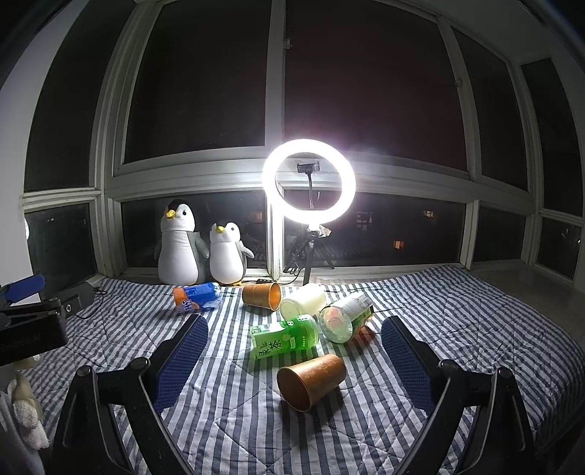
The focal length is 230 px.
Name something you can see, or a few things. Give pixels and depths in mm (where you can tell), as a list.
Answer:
- glowing ring light (309, 183)
- blue-and-white striped quilt (457, 322): 450 mm

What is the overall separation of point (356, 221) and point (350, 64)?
2.178ft

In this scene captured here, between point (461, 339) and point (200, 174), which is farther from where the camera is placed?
point (200, 174)

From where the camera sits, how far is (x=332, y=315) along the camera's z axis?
0.432m

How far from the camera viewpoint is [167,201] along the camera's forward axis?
2.529ft

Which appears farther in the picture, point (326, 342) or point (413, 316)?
point (413, 316)

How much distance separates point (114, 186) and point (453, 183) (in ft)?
4.623

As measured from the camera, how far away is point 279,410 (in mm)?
272

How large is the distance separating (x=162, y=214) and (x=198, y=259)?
10.83 inches

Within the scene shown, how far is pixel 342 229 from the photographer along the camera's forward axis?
0.848 metres

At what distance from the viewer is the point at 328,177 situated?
2.319 feet

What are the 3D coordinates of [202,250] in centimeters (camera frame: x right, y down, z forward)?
(-30.9, -1.0, 72.2)

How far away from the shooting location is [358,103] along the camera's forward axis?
2.291 ft

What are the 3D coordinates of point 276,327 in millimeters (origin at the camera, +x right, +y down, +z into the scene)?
(-33, 136, 401)

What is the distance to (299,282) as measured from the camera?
29.95 inches

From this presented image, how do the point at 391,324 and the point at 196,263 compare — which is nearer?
the point at 391,324

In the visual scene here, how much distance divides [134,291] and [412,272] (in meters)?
1.069

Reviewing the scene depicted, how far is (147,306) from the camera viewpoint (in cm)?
54.2
